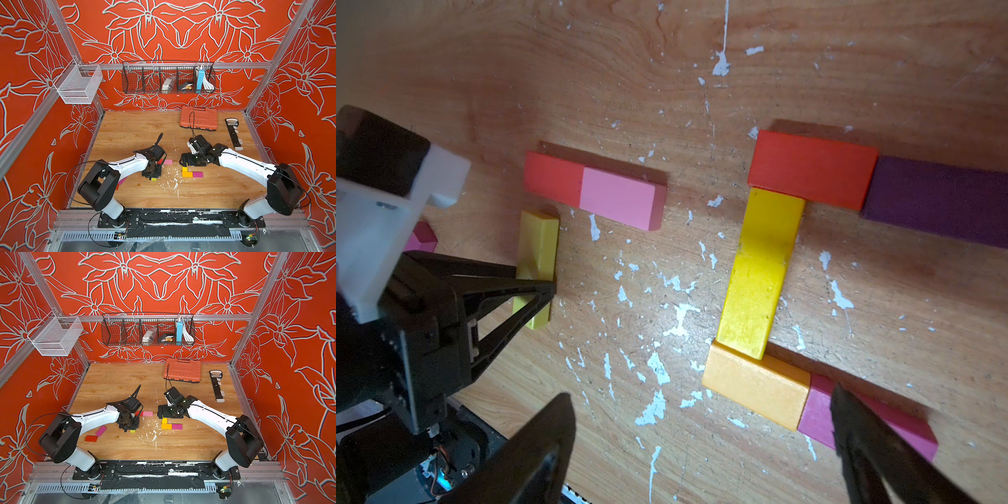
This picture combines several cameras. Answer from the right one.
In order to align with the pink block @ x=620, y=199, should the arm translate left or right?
left
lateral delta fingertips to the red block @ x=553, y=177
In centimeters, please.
left 11.5cm
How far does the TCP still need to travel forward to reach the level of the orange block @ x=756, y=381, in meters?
0.054m
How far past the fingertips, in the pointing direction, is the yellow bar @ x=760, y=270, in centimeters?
7.5cm
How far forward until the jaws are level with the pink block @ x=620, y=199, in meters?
0.121m
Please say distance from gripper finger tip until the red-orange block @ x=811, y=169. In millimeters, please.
115mm
